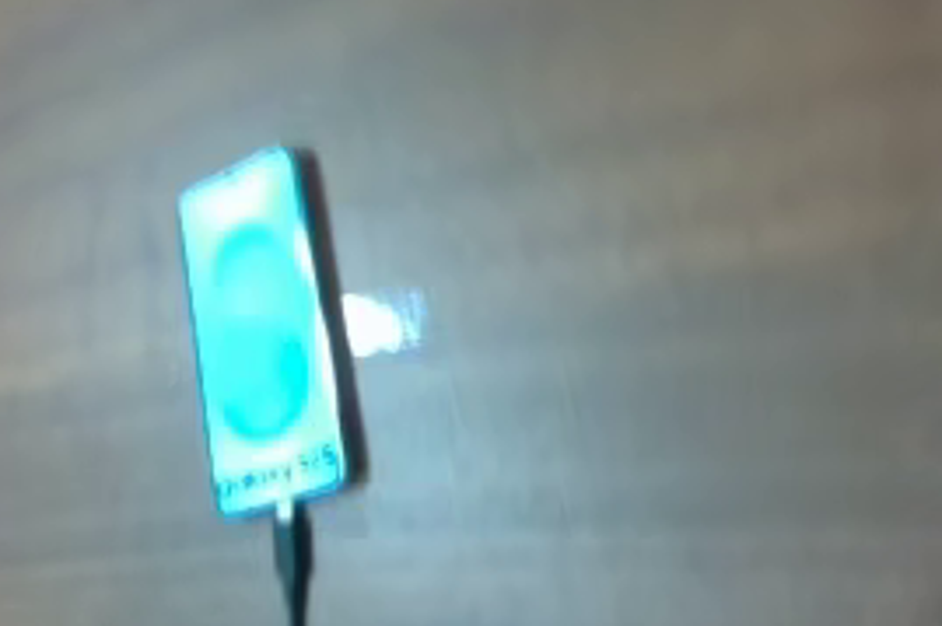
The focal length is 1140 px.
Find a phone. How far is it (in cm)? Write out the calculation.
Pixel: (257, 278)
Edge pixels: (246, 158), (287, 505)
Apparent span = √((287 - 246)² + (505 - 158)²) = 349 px
Physical span ≈ 14.8 cm
Depth = focal length × physical span / apparent span = 1140 × 14.8 / 349 = 48.3 cm
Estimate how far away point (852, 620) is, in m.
0.33
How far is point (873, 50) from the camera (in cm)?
36.0
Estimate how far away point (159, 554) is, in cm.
48.7
